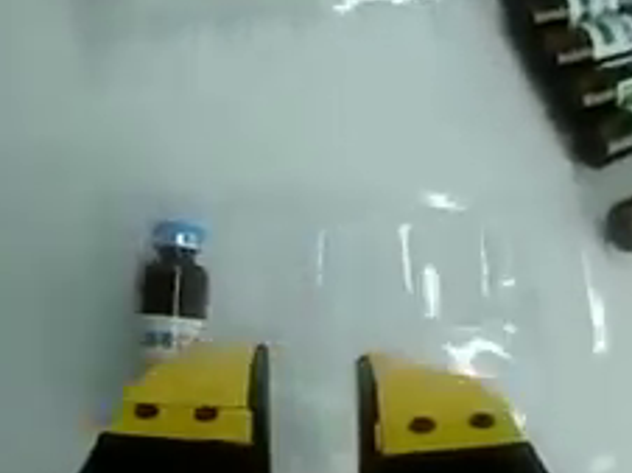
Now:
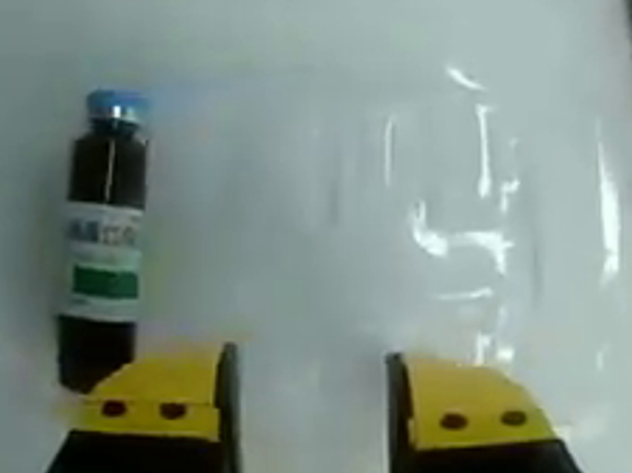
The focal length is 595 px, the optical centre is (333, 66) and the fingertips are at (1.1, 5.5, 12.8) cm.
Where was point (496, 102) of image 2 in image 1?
[433, 176]
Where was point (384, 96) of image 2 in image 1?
[342, 199]
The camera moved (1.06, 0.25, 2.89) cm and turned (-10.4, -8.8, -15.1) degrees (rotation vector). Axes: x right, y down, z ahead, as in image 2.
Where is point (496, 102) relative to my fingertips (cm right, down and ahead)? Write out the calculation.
Match in image 1: (433, 176)
Lens distortion: too large to triangulate
Depth ≈ 15.6 cm
Right of the camera = (x - centre x) · depth / focal length = (496 - 333) · 15.6 / 595 = 4.3 cm
Down from the camera = (y - centre y) · depth / focal length = (102 - 66) · 15.6 / 595 = 0.9 cm
Offset = (right, down, depth) - fingertips = (4.3, 0.9, 15.6) - (1.1, 5.5, 12.8) = (3.2, -4.6, 2.8) cm
If I closed now, would that point be between the fingertips? no
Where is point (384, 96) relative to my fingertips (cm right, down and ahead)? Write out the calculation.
Match in image 1: (342, 199)
Lens distortion: small
Without the rotation = (342, 199) rotated by (10.4, 8.8, 15.1) degrees = (412, 100)
Shift in x = 412 - 384 = 28 px
Pixels from centre = 412 - 333 = 79 px
Depth = (focal length · move right - pixels from centre · move ahead) / shift = (595 · 1.06 - 79 · 2.89) / 28 = (630.7 - 228.31) / 28 = 402.39 / 28 = 14.4 cm
Right of the camera = (x - centre x) · depth / focal length = (384 - 333) · 14.4 / 595 = 1.2 cm
Down from the camera = (y - centre y) · depth / focal length = (96 - 66) · 14.4 / 595 = 0.7 cm
Offset = (right, down, depth) - fingertips = (1.2, 0.7, 14.4) - (1.1, 5.5, 12.8) = (0.1, -4.8, 1.6) cm
If I closed now, would that point be between the fingertips? no
